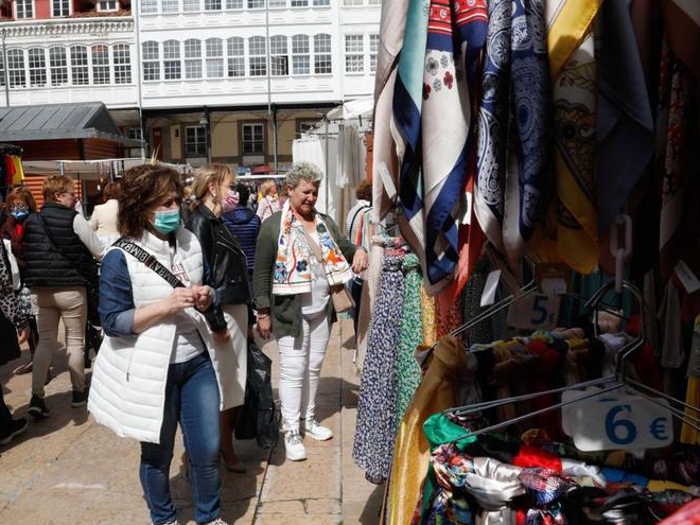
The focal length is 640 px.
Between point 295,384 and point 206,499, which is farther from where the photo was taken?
point 295,384

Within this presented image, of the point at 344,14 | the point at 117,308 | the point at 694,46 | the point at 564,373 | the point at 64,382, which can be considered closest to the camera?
the point at 694,46

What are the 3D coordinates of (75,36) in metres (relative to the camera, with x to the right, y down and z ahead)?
(-14.72, -12.13, 33.39)

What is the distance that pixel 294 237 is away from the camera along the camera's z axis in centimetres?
410

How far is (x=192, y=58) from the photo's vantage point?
110ft

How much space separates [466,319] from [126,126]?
36567 millimetres

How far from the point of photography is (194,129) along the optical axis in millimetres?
38741

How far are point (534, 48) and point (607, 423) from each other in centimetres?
79

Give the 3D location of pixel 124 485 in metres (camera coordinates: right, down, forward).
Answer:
(-1.39, 1.37, 3.85)

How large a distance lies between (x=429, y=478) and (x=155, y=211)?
1897mm

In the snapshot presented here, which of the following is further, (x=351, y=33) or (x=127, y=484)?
(x=351, y=33)

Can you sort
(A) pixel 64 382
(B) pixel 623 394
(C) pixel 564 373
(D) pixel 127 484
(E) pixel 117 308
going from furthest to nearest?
1. (A) pixel 64 382
2. (D) pixel 127 484
3. (E) pixel 117 308
4. (C) pixel 564 373
5. (B) pixel 623 394

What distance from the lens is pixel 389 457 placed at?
3119 millimetres

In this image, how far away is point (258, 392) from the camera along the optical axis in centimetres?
392

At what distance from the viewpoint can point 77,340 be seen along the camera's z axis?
5.05m

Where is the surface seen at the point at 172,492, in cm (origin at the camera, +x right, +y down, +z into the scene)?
(-106, 137, 374)

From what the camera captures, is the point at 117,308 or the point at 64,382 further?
the point at 64,382

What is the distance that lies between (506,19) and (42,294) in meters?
4.58

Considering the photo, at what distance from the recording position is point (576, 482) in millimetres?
1328

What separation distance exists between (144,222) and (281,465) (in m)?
2.01

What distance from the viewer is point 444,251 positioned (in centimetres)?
140

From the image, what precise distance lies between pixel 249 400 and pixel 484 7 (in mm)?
3062

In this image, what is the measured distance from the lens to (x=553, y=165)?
4.14 ft
